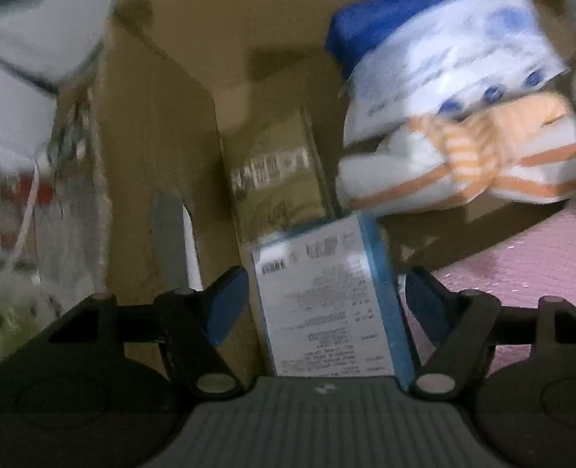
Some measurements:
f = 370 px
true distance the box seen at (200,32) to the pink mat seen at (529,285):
0.271 metres
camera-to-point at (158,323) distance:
0.086 metres
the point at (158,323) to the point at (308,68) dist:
0.240 metres
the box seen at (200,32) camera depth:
0.224 metres
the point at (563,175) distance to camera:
0.181 metres
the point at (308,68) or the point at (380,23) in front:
The point at (380,23)
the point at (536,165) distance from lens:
0.186 metres
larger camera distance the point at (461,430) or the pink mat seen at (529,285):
The pink mat seen at (529,285)
